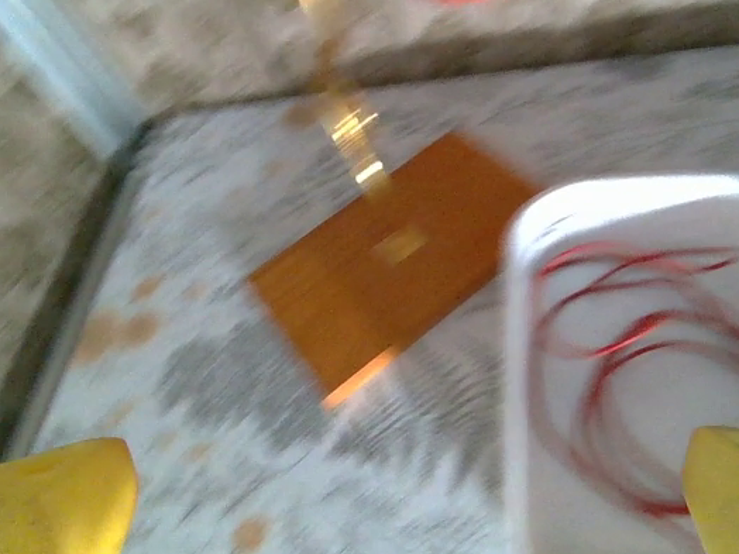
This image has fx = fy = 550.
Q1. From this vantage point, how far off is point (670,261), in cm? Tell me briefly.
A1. Seen from the camera, point (670,261) lies at a depth of 33.7 cm.

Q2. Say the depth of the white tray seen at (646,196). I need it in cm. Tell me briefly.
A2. The white tray seen at (646,196) appears at a camera distance of 31.5 cm.

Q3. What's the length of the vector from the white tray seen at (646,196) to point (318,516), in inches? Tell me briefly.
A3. The white tray seen at (646,196) and point (318,516) sit about 10.7 in from each other.

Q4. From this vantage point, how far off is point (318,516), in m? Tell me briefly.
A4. Point (318,516) is at a depth of 0.330 m.

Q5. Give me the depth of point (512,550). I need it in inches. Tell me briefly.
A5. Point (512,550) is at a depth of 11.6 in.

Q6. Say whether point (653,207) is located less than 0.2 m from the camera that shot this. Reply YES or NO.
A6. NO

